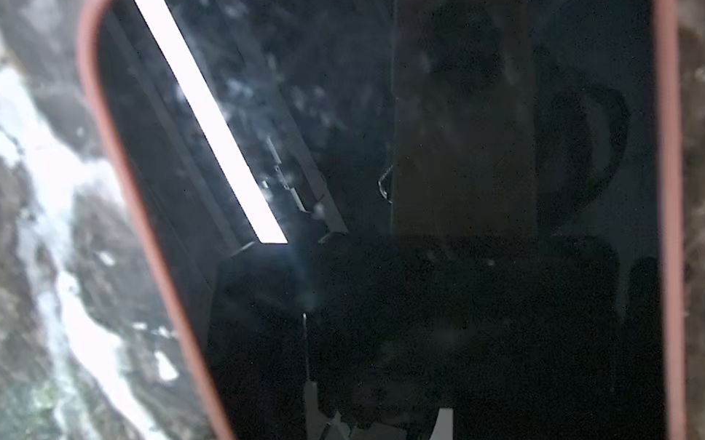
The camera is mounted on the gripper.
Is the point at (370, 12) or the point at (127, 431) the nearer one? The point at (370, 12)
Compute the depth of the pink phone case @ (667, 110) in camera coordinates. Roughly 6.5 centimetres
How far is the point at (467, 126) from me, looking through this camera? Roughly 7.2 centimetres
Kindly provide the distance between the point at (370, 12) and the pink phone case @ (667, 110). Roughly 4.5 centimetres
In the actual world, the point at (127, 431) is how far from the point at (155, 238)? Roughly 4.0 centimetres
